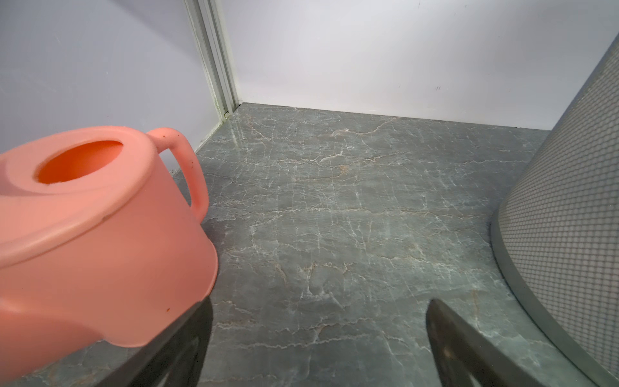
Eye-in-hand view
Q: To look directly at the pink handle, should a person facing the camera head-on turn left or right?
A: Right.
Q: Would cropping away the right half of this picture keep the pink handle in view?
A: Yes.
